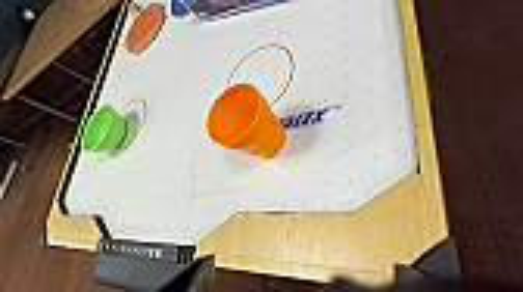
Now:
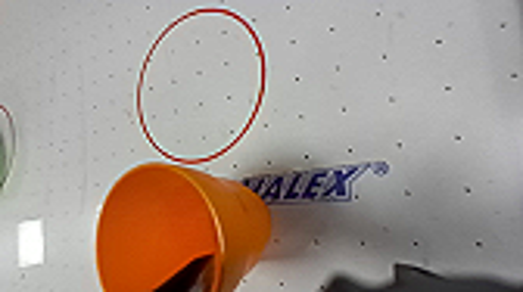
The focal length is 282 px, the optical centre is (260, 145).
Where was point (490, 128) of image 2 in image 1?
[382, 86]
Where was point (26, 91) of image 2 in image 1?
[160, 90]
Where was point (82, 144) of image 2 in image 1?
[189, 114]
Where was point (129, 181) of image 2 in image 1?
[227, 96]
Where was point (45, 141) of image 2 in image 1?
[166, 115]
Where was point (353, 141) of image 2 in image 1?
[327, 97]
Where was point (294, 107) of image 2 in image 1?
[304, 85]
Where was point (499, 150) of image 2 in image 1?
[385, 95]
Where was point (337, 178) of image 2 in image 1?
[318, 113]
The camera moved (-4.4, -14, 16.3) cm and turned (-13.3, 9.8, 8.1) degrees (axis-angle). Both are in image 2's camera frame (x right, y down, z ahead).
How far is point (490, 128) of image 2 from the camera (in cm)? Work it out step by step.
In image 1: (382, 86)
Lens distortion: small
With the camera's turn undone = (382, 86) rotated by (13.3, -9.8, -8.1) degrees = (322, 4)
Parallax in x = 322 − 490 = -168 px
Pixels from centre = 322 − 260 = 62 px
Depth = (focal length × move right − pixels from centre × move ahead) / parallax = (282 × (-4.4) − 62 × 16.3) / (-168) = (-1240.8 − 1010.6) / (-168) = -2251.4 / (-168) = 13.4 cm
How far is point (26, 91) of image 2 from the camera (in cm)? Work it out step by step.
In image 1: (160, 90)
Lens distortion: small
With the camera's turn undone = (160, 90) rotated by (13.3, -9.8, -8.1) degrees = (78, 31)
Parallax in y = 31 − 91 = -60 px
Pixels from centre = 31 − 145 = -114 px
Depth = (focal length × move down − pixels from centre × move ahead) / parallax = (282 × (-14) − (-114) × 16.3) / (-60) = (-3948 − (-1858.2)) / (-60) = -2089.8 / (-60) = 34.8 cm
